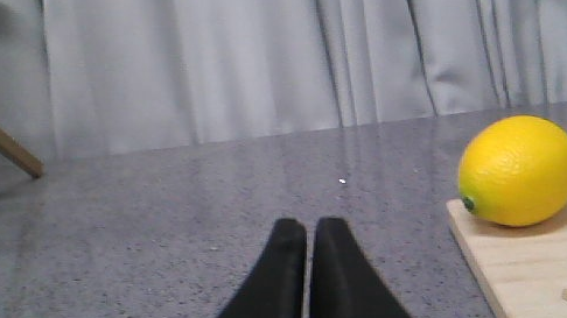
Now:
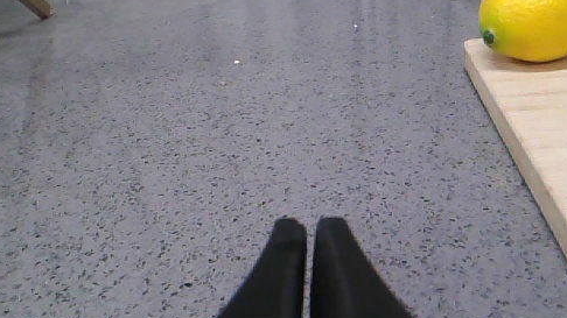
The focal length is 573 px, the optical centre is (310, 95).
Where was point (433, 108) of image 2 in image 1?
[423, 276]
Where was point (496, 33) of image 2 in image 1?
[475, 200]
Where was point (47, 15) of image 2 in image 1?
[39, 174]
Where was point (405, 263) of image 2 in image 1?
out of view
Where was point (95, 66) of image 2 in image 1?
[86, 232]
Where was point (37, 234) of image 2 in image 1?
out of view
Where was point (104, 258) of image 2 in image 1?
out of view
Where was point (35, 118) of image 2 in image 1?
[25, 294]
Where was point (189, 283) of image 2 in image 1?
out of view
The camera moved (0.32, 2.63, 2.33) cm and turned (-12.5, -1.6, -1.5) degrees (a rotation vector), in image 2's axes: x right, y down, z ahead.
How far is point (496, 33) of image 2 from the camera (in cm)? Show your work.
In image 1: (475, 200)
Lens distortion: small
With the camera's turn undone = (475, 200) rotated by (12.5, 1.6, 1.5) degrees = (488, 79)
Parallax in y = 79 - 33 = 46 px
Pixels from centre = 79 - 95 = -16 px
Depth = (focal length × move down - pixels from centre × move ahead) / parallax = (573 × 2.63 - (-16) × 2.33) / 46 = (1506.99 - (-37.28)) / 46 = 1544.27 / 46 = 33.6 cm
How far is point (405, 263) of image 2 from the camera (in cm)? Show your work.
In image 1: out of view, so can't triangulate
Depth by eye ≈ 23.5 cm
